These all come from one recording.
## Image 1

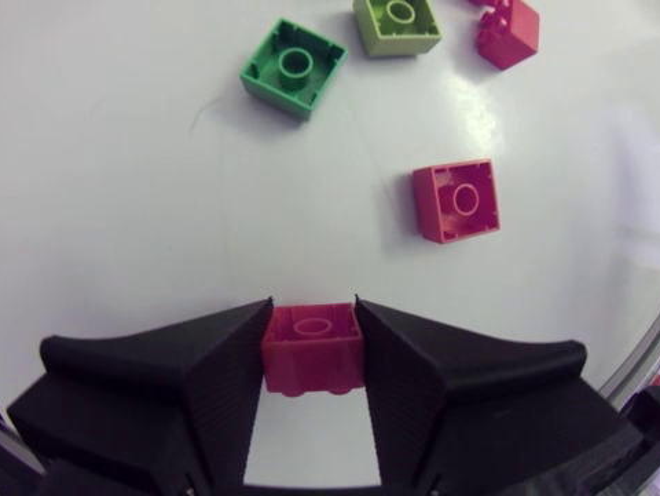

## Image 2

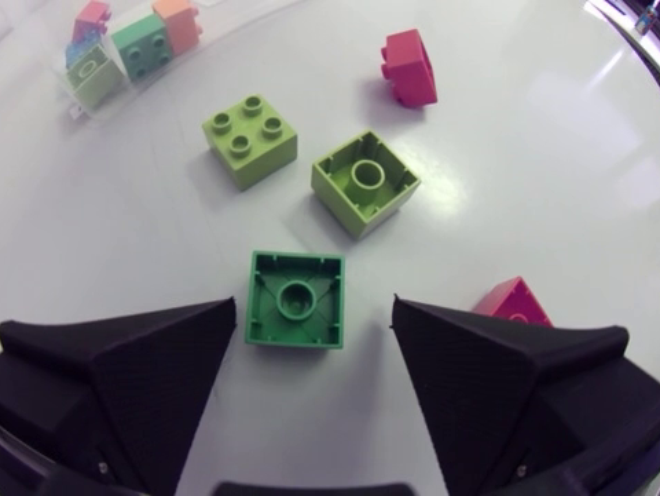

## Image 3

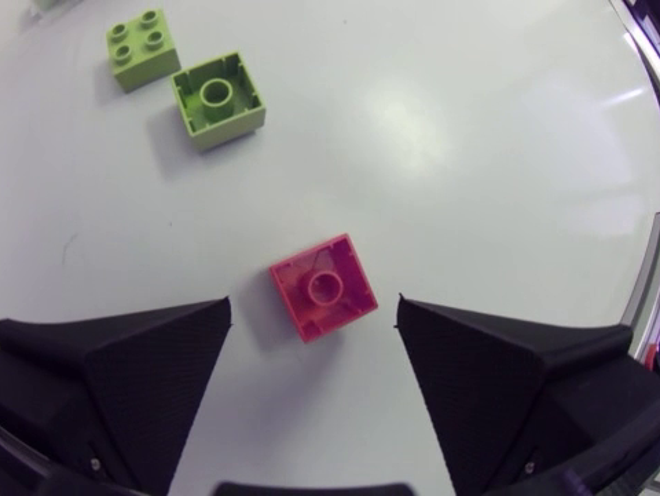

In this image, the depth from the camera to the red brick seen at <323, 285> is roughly five inches.
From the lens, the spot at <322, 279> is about five inches away.
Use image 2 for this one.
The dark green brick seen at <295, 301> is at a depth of four inches.
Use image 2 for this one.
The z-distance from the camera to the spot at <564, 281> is five inches.
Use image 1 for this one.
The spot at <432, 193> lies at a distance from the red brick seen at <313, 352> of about three inches.
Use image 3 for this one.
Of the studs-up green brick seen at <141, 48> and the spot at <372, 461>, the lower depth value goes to the studs-up green brick seen at <141, 48>.
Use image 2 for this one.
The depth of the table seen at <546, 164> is six inches.
